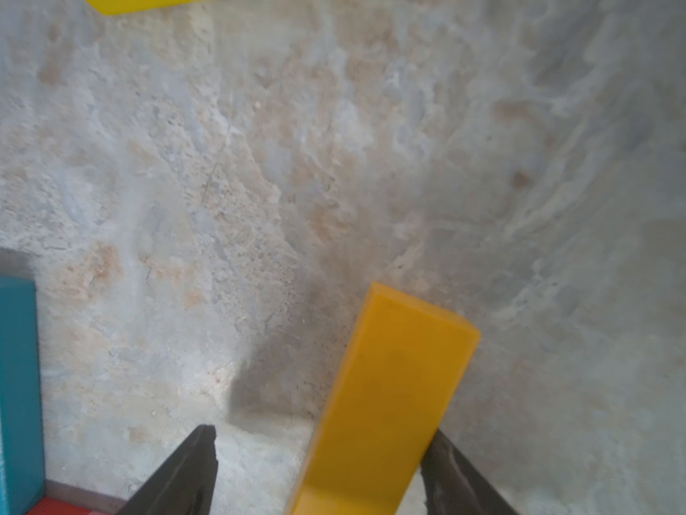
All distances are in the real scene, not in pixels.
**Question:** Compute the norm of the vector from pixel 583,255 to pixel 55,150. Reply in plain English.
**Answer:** distance from pixel 583,255 to pixel 55,150 is roughly 168 mm

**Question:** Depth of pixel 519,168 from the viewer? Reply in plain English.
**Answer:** Pixel 519,168 has a depth from the camera of 86 mm.

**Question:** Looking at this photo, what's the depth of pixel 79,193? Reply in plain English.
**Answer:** The distance from the camera to pixel 79,193 comes out to 91 mm.

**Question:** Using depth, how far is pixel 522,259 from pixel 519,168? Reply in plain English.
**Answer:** The actual distance between pixel 522,259 and pixel 519,168 is close to 24 mm.

